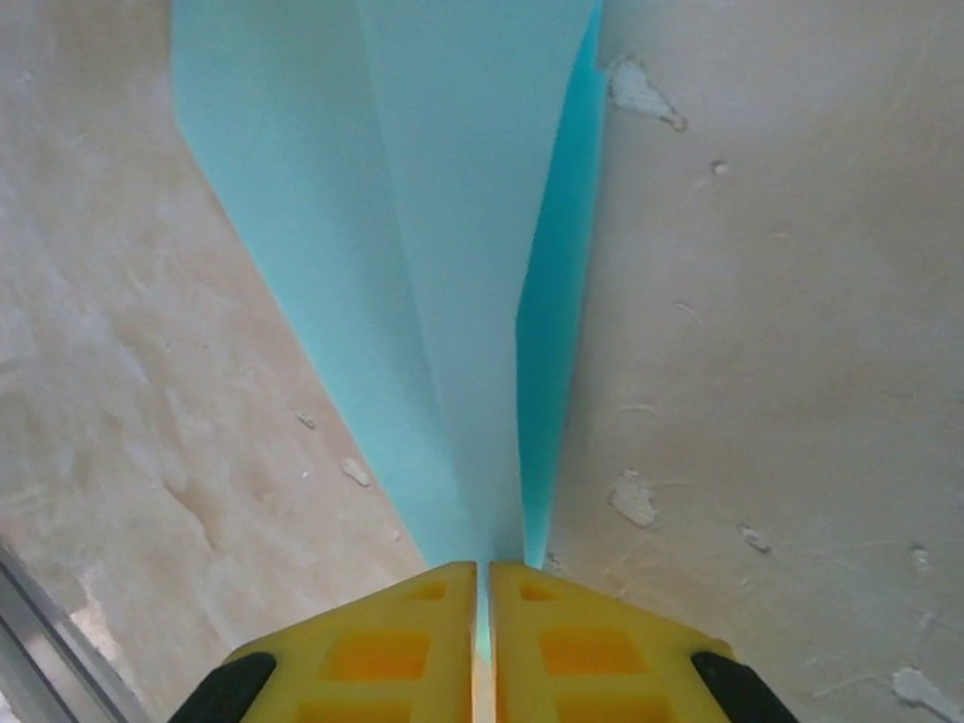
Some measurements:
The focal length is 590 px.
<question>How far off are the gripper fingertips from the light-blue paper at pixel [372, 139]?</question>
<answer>75 mm</answer>
